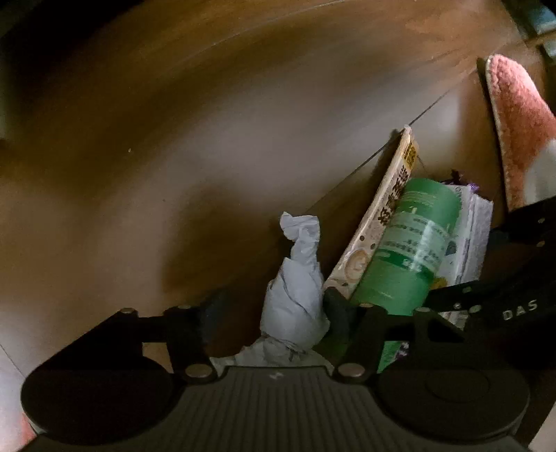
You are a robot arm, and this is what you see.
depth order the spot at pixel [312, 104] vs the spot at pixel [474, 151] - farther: the spot at pixel [474, 151]
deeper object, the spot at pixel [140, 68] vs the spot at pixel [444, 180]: the spot at pixel [444, 180]
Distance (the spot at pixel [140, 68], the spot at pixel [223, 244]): 128 millimetres
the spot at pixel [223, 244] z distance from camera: 153 millimetres
